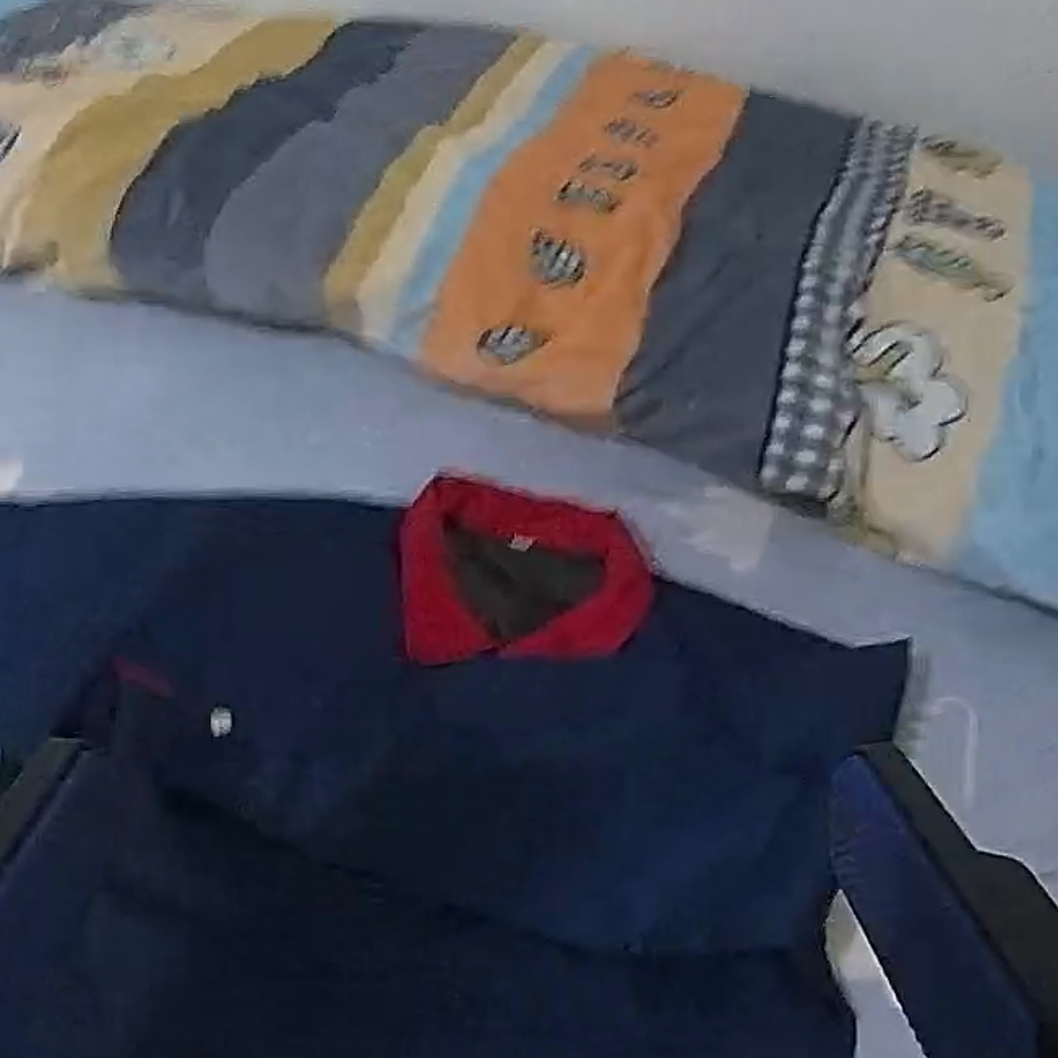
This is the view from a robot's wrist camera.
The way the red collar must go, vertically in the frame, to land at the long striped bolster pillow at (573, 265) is up.
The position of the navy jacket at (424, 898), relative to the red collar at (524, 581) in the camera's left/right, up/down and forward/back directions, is 0.065 m left, 0.173 m down and 0.154 m back.
